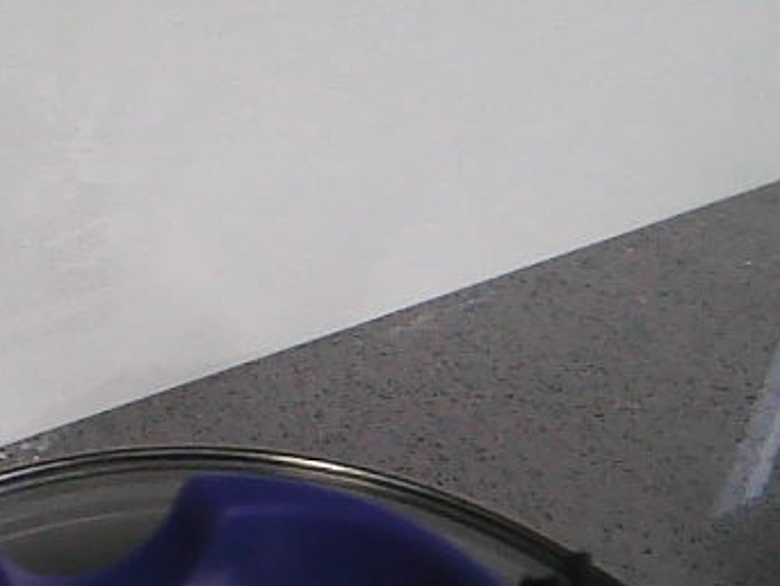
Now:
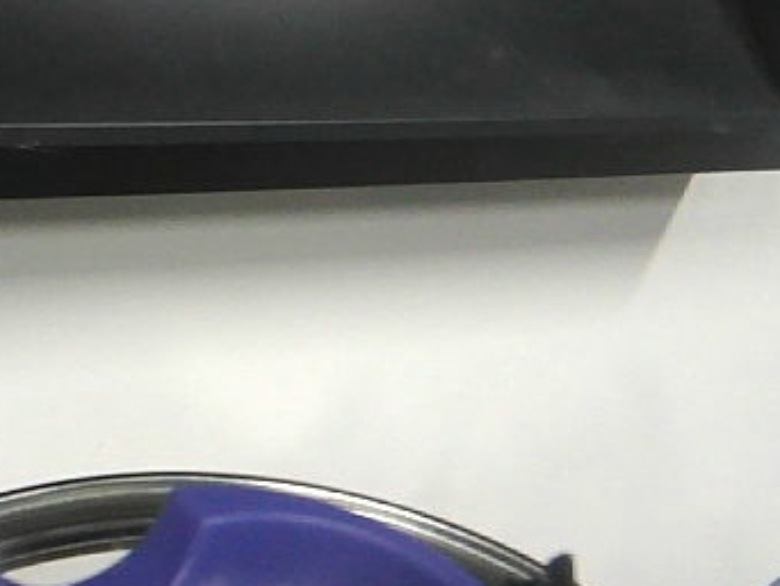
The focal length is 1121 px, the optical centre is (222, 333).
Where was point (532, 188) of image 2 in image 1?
out of view
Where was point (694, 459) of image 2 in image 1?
out of view
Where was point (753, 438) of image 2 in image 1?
out of view
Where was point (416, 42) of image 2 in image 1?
out of view
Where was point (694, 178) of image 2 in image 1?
out of view
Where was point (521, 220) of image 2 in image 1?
out of view
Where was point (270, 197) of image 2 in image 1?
out of view
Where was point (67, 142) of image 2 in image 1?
out of view
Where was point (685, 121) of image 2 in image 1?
out of view
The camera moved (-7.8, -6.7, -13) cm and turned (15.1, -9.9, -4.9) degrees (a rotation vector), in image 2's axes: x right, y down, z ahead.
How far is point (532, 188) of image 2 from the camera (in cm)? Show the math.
In image 1: out of view, so can't triangulate
Depth by eye: about 46.5 cm
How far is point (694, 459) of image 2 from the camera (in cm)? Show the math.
In image 1: out of view, so can't triangulate
Depth by eye: about 55.2 cm
